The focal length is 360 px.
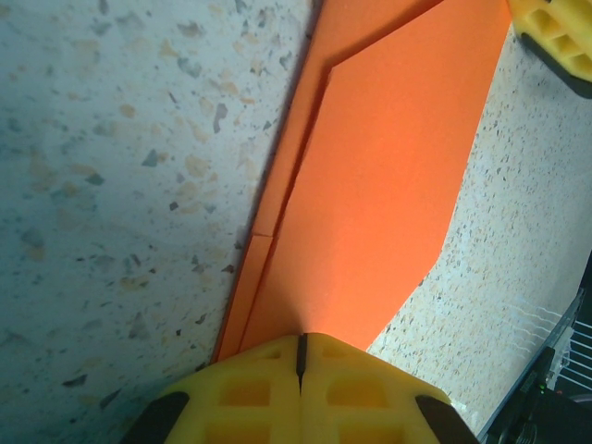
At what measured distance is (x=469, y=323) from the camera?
0.20 metres

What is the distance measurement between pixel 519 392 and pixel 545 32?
377 mm

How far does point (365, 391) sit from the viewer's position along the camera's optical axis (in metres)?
0.07

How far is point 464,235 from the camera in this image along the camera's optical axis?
15.7cm

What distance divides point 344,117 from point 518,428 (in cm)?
42.2

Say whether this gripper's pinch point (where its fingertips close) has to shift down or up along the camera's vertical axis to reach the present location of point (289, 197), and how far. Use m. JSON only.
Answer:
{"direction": "up", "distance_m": 0.039}

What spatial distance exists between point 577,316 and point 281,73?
74.8 cm

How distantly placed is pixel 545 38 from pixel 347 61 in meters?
0.10

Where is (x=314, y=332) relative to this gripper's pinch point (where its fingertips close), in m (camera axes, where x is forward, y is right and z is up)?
(0.004, 0.004, 0.004)

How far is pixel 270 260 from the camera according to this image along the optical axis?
0.258 feet

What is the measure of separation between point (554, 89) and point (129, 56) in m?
0.22

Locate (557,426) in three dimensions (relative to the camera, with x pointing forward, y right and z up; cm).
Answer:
(36.0, 26.4, -20.7)

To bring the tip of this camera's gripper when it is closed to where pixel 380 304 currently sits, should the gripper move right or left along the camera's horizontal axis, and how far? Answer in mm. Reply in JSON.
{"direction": "right", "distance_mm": 27}

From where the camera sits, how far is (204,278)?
69 mm

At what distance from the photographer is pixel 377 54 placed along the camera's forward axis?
84 millimetres

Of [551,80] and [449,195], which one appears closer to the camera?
[449,195]

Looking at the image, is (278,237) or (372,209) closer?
(278,237)

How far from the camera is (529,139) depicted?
185 mm

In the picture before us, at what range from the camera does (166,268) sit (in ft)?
0.21

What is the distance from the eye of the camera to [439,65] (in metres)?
0.10

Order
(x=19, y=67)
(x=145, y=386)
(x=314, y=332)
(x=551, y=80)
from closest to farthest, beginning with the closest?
(x=19, y=67) → (x=145, y=386) → (x=314, y=332) → (x=551, y=80)

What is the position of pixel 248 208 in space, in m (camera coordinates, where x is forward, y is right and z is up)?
(0.072, -0.009, 0.003)

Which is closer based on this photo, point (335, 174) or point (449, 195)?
point (335, 174)

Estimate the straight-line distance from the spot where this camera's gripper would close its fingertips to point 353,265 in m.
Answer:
0.03

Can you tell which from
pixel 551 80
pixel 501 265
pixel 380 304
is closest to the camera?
pixel 380 304

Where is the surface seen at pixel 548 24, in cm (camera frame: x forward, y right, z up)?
(12.3, 8.7, 6.8)

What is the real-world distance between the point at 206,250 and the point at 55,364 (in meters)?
0.03
